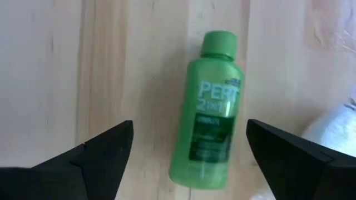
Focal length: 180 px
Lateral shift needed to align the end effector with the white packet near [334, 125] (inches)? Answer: 3.2 right
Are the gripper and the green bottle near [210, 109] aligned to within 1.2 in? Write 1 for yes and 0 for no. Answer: 1
